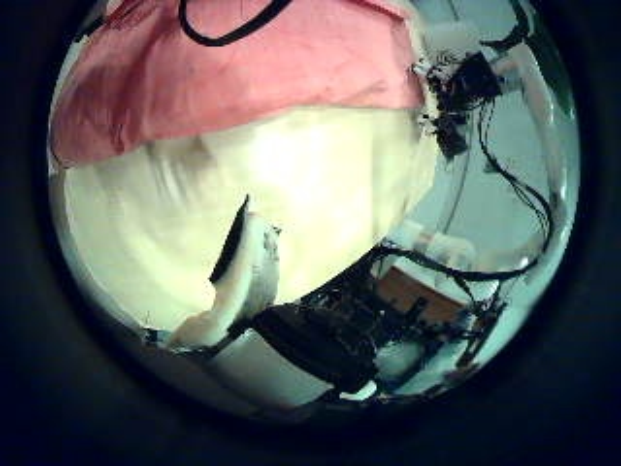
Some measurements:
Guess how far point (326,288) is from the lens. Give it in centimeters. About 34.2 centimeters.
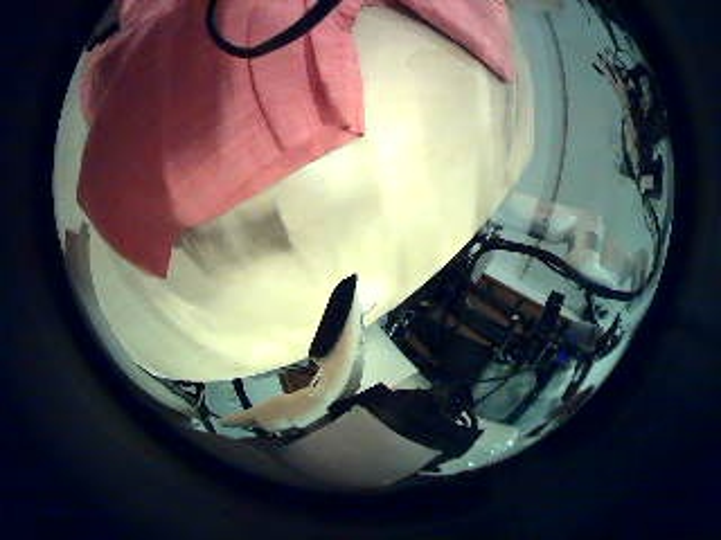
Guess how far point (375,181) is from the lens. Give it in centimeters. About 11.5 centimeters.
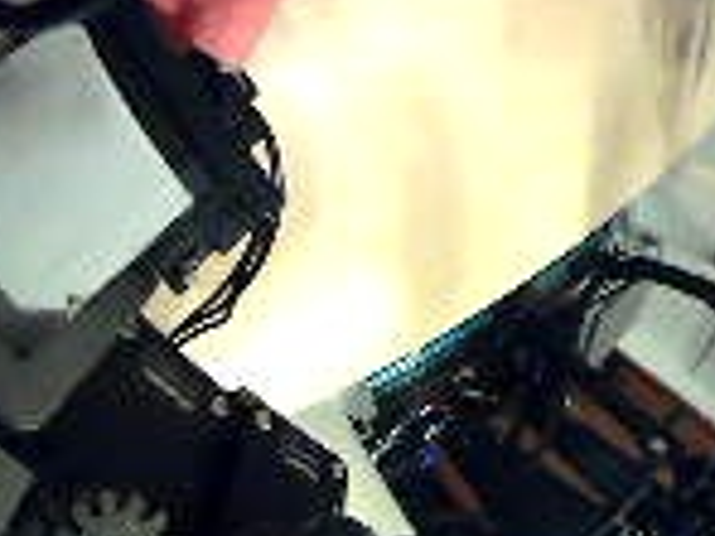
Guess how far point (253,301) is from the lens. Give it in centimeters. About 14.1 centimeters.
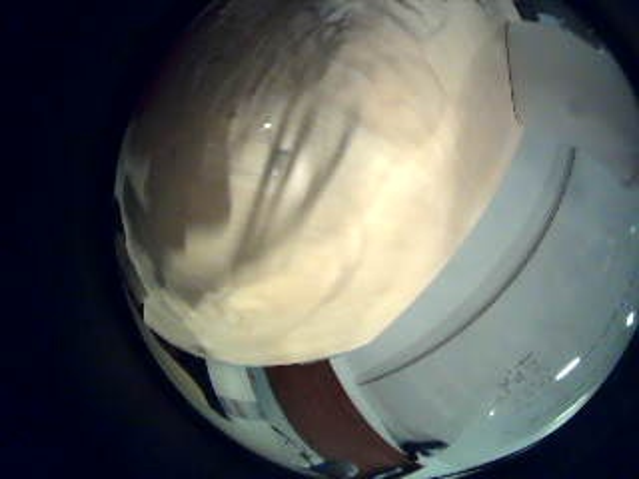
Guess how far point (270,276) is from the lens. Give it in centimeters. About 7.2 centimeters.
